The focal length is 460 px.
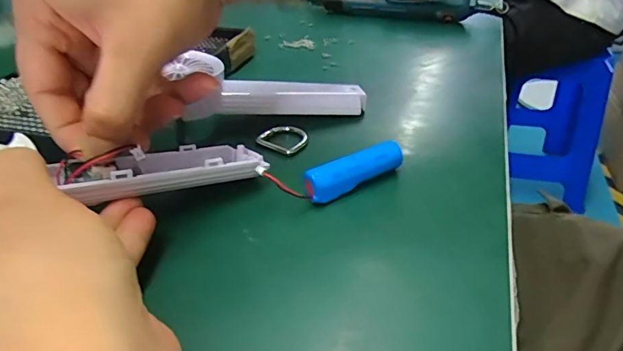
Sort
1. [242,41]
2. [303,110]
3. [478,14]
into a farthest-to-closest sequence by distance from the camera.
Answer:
[478,14] → [242,41] → [303,110]

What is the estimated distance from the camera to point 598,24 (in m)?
1.126

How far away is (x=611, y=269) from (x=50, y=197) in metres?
0.428

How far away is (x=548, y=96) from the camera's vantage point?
156.6 centimetres

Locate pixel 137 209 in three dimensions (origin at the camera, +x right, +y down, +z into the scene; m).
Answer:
(-0.088, 0.017, 0.231)

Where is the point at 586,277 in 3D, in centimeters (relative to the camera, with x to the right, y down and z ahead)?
(23.3, 8.7, 38.8)

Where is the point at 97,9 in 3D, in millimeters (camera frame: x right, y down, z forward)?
(-96, -74, 207)

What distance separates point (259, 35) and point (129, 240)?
35.4 cm

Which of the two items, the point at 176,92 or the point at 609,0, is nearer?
the point at 176,92

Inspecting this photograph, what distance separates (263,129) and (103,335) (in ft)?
0.769

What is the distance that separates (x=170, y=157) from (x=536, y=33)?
1.149m

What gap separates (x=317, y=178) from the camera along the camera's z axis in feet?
0.870

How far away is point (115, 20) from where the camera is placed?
208 millimetres

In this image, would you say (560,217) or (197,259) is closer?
(197,259)

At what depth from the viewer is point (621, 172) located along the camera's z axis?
1575 mm

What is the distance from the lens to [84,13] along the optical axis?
207mm

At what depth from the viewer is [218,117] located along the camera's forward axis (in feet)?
1.073

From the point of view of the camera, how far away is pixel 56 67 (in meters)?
0.222

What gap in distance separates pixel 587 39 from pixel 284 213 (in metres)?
1.184

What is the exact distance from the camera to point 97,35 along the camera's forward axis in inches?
8.39

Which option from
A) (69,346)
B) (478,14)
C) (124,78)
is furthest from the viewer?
(478,14)

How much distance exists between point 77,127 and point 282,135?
0.480ft

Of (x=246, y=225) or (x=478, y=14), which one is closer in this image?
(x=246, y=225)
